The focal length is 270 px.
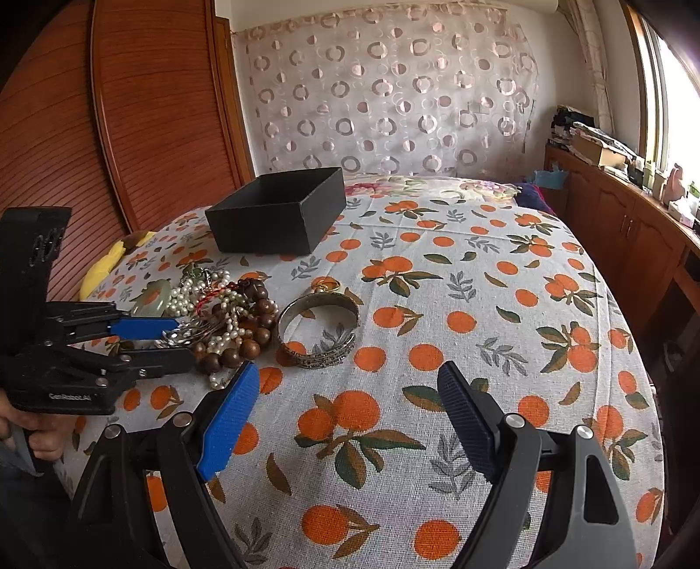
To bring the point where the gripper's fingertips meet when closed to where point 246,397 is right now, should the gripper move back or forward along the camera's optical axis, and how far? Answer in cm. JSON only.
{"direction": "back", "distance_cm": 3.4}

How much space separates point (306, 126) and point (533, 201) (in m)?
1.76

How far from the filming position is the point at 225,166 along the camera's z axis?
46.58 inches

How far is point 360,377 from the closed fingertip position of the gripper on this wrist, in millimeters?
28

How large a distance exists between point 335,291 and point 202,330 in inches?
4.47

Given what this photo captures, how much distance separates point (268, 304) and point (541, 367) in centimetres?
19.7

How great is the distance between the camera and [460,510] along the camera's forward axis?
0.09 m

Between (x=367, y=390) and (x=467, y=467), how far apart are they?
0.234 feet

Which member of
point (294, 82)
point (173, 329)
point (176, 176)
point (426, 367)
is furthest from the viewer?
point (294, 82)

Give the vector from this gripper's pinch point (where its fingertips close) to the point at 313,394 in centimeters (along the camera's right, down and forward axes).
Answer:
(-2.1, 2.1, 1.9)

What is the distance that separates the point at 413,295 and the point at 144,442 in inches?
7.53

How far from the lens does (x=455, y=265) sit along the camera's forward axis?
22.6 centimetres

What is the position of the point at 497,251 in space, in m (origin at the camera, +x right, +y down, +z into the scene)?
(0.148, -0.043, 0.237)

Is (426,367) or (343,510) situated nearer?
(343,510)

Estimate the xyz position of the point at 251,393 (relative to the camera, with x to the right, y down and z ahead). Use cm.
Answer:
(-4.0, 4.1, 10.2)

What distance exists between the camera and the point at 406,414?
13.2 cm

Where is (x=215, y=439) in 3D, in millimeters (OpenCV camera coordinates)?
(-40, 43, 65)

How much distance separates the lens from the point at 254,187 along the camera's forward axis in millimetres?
341

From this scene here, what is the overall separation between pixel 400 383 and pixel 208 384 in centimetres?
12.6

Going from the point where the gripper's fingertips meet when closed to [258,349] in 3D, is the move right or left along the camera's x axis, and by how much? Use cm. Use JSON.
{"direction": "left", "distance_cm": 5.9}

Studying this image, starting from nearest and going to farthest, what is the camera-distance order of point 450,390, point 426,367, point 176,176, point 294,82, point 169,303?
point 450,390 → point 426,367 → point 169,303 → point 176,176 → point 294,82

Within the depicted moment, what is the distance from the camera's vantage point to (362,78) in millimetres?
1519

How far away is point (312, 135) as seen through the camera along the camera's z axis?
6.254 feet

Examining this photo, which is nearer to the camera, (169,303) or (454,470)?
(454,470)

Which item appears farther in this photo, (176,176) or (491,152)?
(491,152)

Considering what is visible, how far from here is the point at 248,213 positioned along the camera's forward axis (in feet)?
0.81

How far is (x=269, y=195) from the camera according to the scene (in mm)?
358
